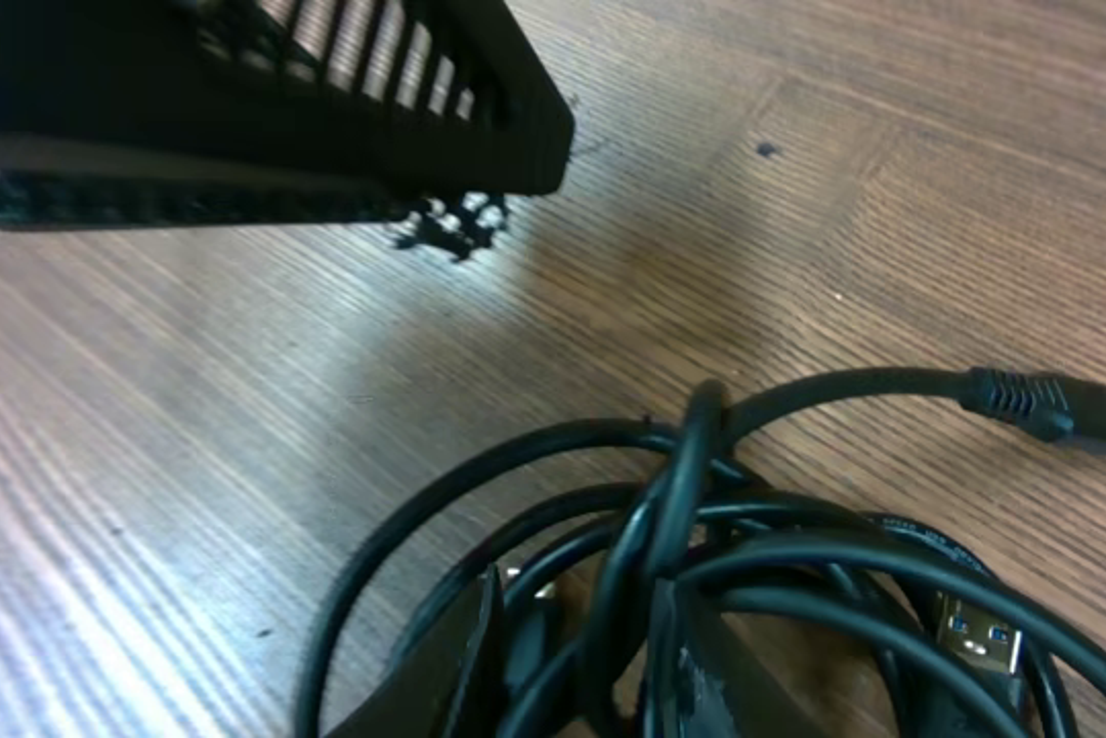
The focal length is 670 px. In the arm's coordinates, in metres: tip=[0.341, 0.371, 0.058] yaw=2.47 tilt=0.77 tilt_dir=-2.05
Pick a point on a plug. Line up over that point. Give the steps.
Plug: pixel (1066, 408)
Going straight down, the gripper lands at: (605, 607)
Offset right in the picture: about 0.094 m
Offset up in the picture: about 0.040 m
Picture right, in the arm's axes = (cos(yaw), sin(yaw)) = (cos(2.47), sin(2.47)) = (-0.783, 0.622)
Picture up, in the arm's axes = (-sin(yaw), cos(yaw)) = (-0.622, -0.783)
Move = offset right * picture right + offset up * picture up = 0.094 * (-0.783, 0.622) + 0.040 * (-0.622, -0.783) = (-0.098, 0.027) m
Goal = tip + move = (0.341, 0.371) + (-0.098, 0.027) = (0.243, 0.398) m
Distance to move = sqrt((-0.098)^2 + 0.027^2) = 0.102 m
Lined up before moving (within 0.02 m)? 0.102 >= 0.02, so no
